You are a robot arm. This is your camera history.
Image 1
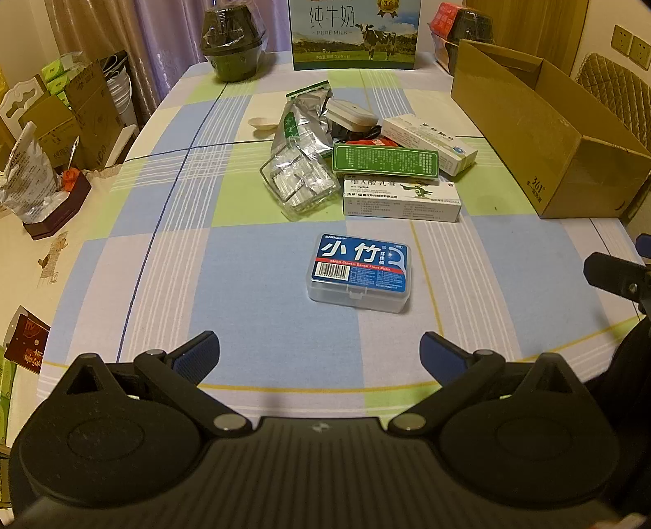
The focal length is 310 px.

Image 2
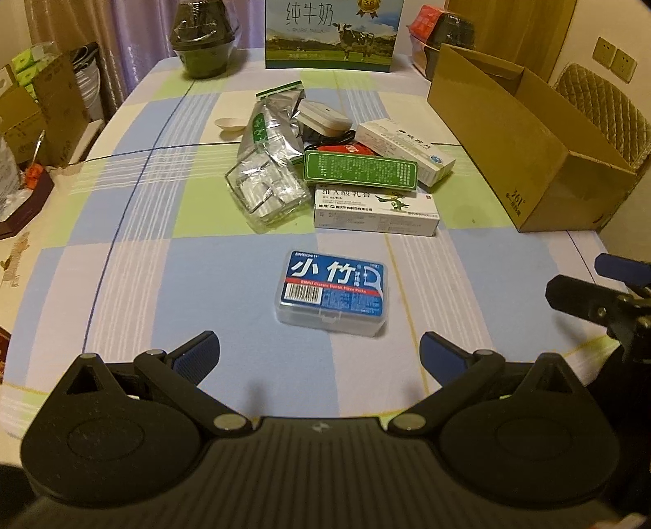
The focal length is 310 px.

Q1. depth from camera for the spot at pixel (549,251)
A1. 317 mm

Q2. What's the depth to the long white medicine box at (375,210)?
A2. 288 mm

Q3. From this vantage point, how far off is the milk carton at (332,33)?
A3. 486 mm

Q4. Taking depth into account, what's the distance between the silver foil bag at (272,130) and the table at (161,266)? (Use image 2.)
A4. 202 mm

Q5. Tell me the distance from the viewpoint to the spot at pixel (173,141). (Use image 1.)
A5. 431 mm

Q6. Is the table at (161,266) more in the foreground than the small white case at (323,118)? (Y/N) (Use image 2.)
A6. Y

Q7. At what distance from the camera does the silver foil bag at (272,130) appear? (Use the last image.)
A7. 338 mm

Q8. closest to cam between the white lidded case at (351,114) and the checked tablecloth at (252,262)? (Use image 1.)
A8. the checked tablecloth

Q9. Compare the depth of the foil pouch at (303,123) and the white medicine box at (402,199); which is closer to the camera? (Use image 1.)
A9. the white medicine box

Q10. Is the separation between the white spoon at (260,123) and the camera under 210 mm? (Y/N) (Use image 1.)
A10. N

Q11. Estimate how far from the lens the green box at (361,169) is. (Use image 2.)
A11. 289 mm

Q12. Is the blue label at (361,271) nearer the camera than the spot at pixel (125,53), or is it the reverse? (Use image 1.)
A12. the blue label at (361,271)

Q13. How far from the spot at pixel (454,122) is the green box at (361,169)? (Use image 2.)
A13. 268 mm

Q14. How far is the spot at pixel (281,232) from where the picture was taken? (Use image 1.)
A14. 312 mm

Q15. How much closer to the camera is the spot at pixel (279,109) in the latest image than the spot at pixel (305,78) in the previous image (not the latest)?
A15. 179 mm

